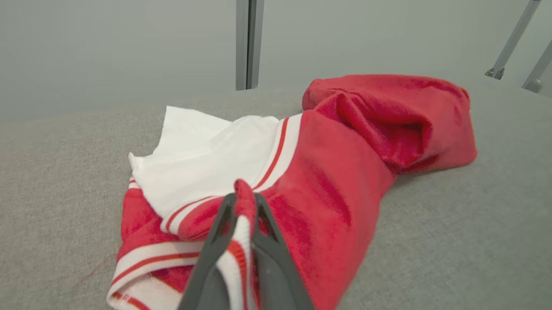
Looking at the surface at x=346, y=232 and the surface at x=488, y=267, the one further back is the surface at x=488, y=267.
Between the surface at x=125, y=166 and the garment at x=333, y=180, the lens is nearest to the garment at x=333, y=180.
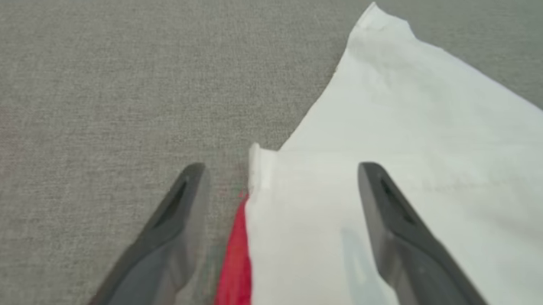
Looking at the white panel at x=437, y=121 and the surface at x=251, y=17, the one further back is the surface at x=251, y=17.
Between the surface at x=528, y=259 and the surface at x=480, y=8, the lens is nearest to the surface at x=528, y=259.
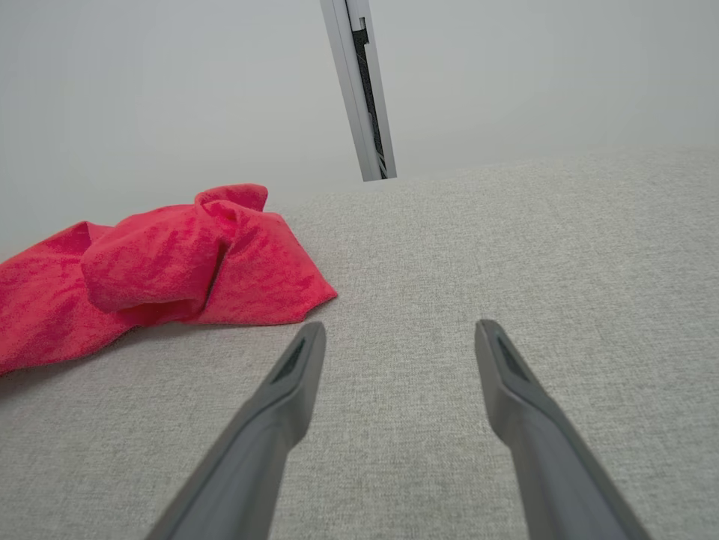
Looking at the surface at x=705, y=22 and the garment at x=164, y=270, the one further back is the surface at x=705, y=22.
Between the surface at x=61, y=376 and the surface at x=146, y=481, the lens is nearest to the surface at x=146, y=481.
